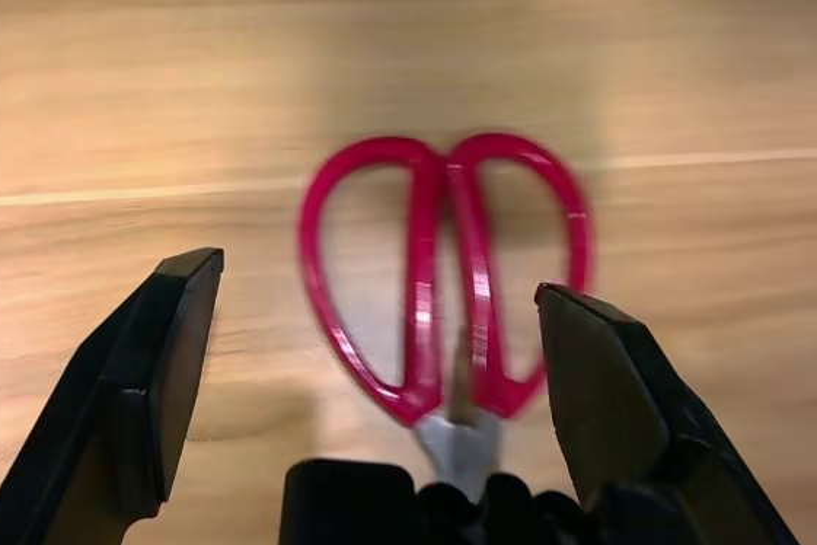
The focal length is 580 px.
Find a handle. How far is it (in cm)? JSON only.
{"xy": [407, 401], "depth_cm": 15.3}
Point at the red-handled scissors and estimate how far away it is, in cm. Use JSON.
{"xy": [462, 452], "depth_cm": 15.2}
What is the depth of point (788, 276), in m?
0.163
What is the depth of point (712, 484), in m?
0.072
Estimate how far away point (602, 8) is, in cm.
18.8
